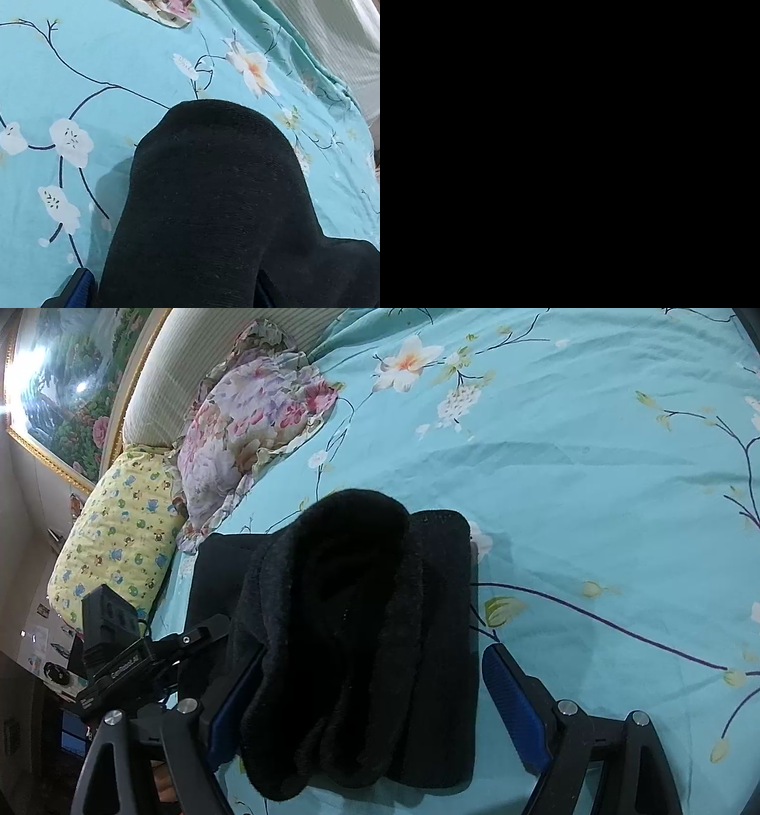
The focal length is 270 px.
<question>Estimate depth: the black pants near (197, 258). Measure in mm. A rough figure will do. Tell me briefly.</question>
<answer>87 millimetres or so.</answer>
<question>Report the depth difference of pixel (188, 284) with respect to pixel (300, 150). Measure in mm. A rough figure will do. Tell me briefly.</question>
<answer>Roughly -275 millimetres.</answer>
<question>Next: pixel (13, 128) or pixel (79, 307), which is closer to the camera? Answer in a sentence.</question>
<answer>Pixel (79, 307) is closer.</answer>
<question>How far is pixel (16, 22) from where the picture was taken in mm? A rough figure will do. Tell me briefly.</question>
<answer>Approximately 159 millimetres.</answer>
